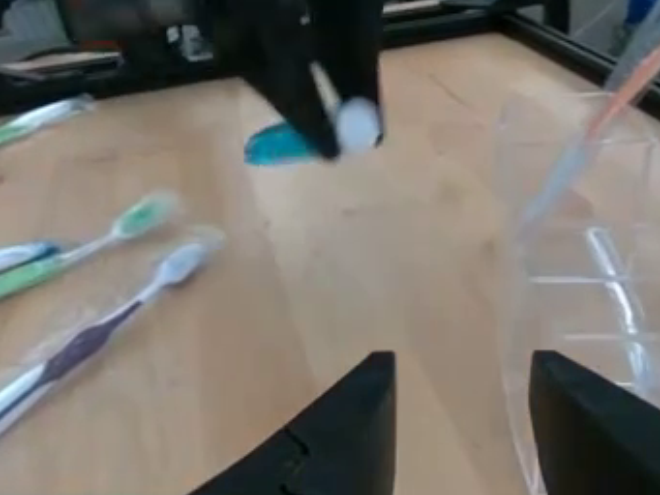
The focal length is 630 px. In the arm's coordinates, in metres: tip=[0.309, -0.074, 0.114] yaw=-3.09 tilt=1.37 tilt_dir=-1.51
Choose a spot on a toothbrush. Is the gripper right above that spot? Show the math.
Toothbrush: pixel (4, 408)
Going straight down, the gripper lands: below the image
Error right in the image ≈ -0.189 m
Error up in the image ≈ 0.111 m
Image right, in the arm's axes = (cos(yaw), sin(yaw)) = (cos(-3.09), sin(-3.09)) = (-0.999, -0.052)
Image up, in the arm's axes = (-sin(yaw), cos(yaw)) = (0.052, -0.999)
Move = error right * image right + error up * image up = -0.189 * (-0.999, -0.052) + 0.111 * (0.052, -0.999) = (0.195, -0.101) m
New position = tip + move = (0.309, -0.074) + (0.195, -0.101) = (0.504, -0.175) m
Length of the move = sqrt(0.195^2 + (-0.101)^2) = 0.220 m
Lined up (within 0.02 m)? 0.220 >= 0.02, so no
